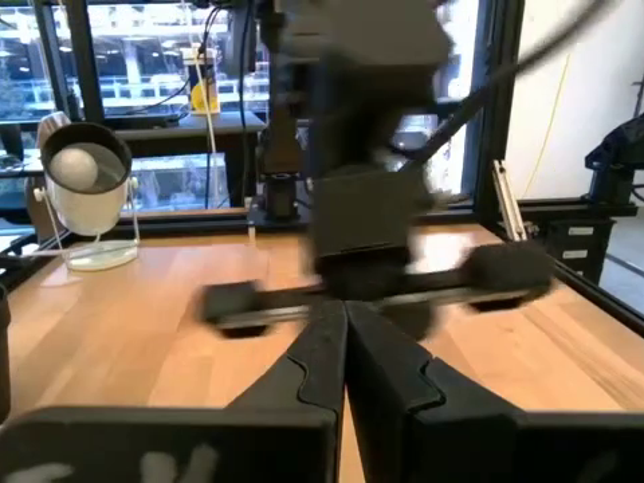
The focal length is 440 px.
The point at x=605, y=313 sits 48.3 cm from the camera.
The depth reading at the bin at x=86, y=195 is 55.0 cm.
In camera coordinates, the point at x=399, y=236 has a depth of 18.9 cm.
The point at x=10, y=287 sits 54.8 cm from the camera.
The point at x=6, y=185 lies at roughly 296.8 cm from the camera.
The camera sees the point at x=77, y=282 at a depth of 56.9 cm.
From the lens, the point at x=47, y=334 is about 44.5 cm away.
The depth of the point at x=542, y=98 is 299.8 cm.
